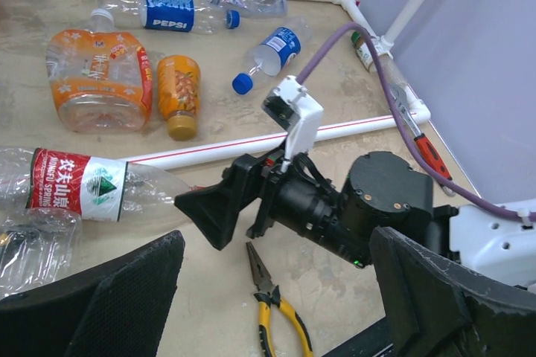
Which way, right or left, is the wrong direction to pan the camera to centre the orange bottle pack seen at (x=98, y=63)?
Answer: right
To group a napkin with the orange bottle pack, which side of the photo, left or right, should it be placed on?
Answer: left
